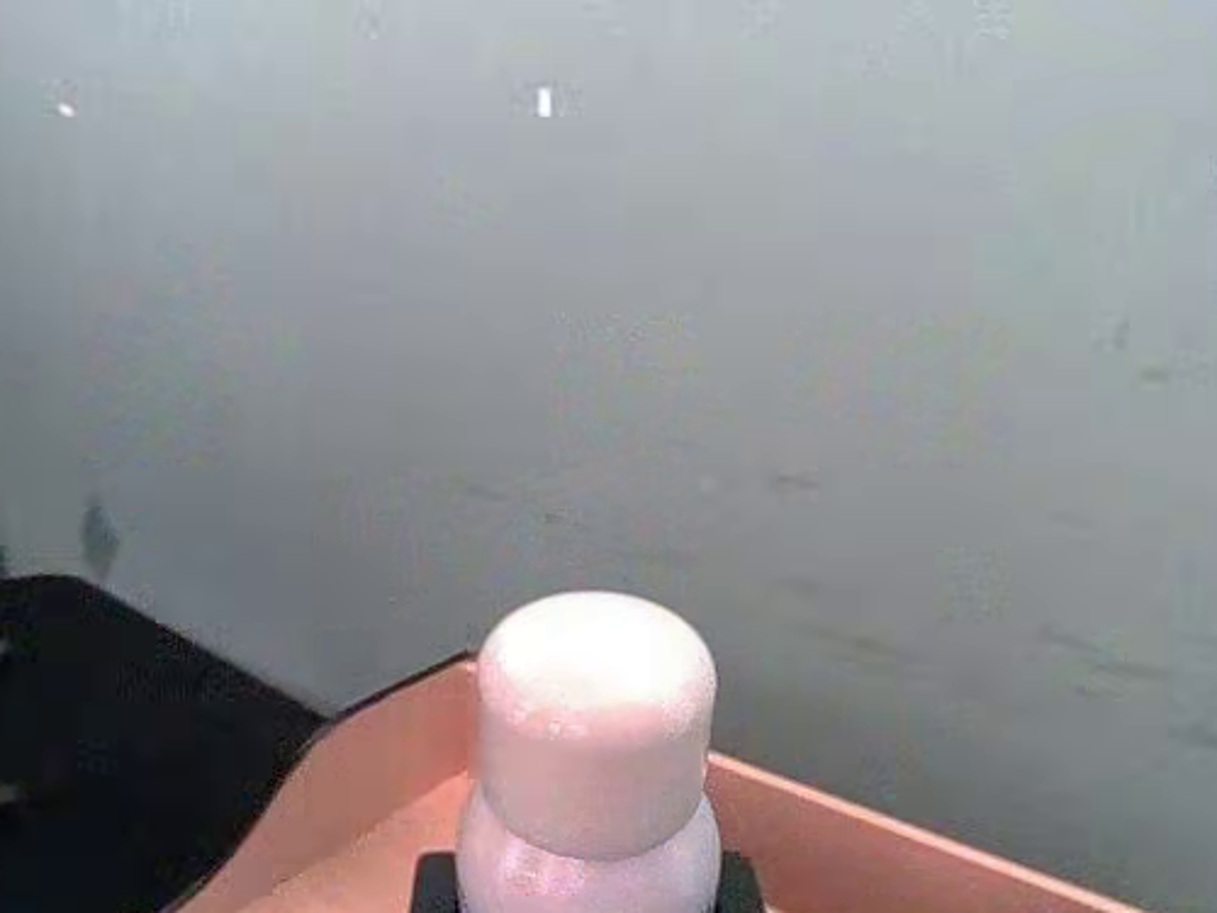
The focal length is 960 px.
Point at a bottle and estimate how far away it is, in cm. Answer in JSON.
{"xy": [590, 829], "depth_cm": 12.4}
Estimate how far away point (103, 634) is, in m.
0.744
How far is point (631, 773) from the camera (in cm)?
12.0
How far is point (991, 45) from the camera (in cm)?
29.4
